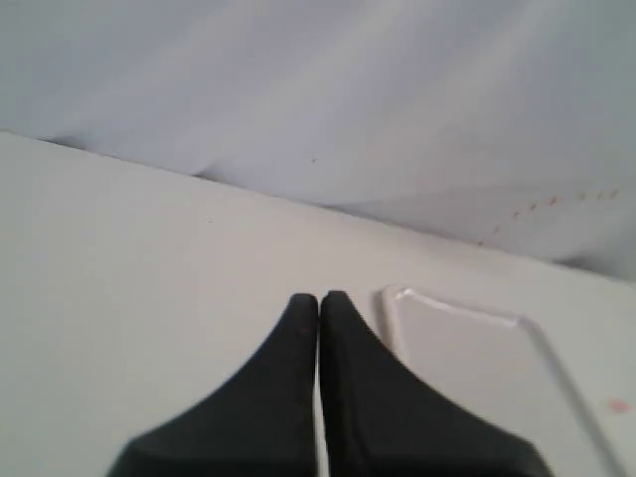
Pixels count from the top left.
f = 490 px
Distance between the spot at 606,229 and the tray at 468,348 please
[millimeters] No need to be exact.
367 millimeters
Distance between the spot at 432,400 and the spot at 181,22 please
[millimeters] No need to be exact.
533 millimeters
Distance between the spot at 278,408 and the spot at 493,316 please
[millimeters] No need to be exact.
552 millimeters
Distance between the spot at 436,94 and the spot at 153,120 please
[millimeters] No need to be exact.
344 millimeters
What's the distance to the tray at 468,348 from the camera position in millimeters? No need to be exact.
508 millimeters
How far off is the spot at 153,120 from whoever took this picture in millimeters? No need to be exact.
594 millimeters
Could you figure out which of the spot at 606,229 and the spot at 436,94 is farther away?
the spot at 606,229
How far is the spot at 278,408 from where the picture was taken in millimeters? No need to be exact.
72 millimeters
